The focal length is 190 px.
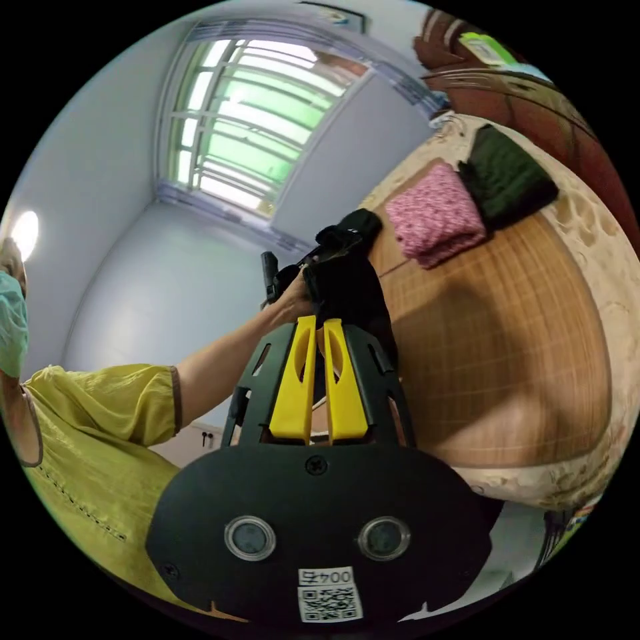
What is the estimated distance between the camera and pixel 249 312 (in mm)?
3012

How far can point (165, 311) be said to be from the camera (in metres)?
2.304

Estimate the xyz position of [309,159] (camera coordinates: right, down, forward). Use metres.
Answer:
(-0.172, -2.241, 1.922)

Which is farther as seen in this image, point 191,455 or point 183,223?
point 183,223

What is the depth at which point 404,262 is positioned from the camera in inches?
31.97

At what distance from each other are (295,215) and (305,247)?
2.413ft

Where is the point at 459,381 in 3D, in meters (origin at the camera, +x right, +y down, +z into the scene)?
(0.389, 0.161, 0.427)

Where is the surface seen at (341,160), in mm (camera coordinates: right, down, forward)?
(260, -2138, 1853)

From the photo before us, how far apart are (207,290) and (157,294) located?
86.9 cm

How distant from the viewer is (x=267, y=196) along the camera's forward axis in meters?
2.787

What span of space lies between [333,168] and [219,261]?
2.404 metres

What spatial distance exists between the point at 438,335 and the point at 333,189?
8.727 feet

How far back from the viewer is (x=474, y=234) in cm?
45.3

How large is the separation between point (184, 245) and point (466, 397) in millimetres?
3962

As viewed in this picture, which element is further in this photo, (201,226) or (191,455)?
(201,226)

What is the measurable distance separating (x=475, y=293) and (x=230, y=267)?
135.69 inches

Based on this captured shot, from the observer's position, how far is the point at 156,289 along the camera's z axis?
2.260 m

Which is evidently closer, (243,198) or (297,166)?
(297,166)

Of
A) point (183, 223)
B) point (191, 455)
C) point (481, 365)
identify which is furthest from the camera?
point (183, 223)

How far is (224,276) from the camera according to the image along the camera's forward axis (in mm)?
2927

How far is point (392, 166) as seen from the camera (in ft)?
5.740

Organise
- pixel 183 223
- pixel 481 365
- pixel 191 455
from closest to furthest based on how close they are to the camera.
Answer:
pixel 481 365 → pixel 191 455 → pixel 183 223

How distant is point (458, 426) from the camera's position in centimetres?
37.2
